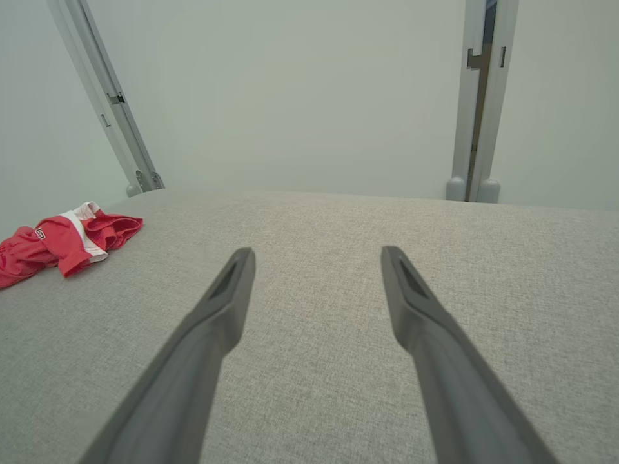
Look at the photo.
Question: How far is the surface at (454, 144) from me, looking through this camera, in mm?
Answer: The surface at (454, 144) sits about 700 mm away.

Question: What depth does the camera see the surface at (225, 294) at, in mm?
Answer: 87 mm or so.

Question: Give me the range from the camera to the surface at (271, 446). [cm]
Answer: That's 19.1 cm.

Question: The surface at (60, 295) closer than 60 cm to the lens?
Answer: Yes

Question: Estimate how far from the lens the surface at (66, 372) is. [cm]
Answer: Somewhere near 26.2 cm.

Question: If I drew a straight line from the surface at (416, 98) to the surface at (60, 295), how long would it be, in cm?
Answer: My estimate is 70.7 cm.

